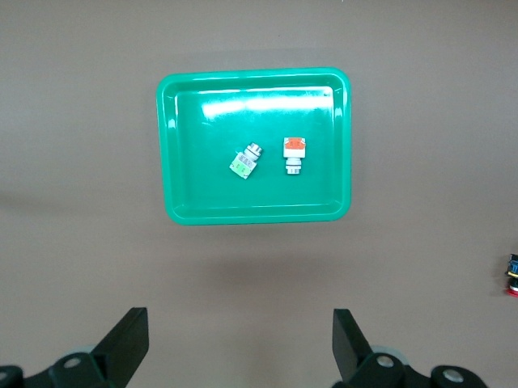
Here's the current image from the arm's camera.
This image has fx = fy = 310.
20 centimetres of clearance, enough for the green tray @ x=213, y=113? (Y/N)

N

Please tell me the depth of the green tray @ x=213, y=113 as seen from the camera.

22.2 inches.

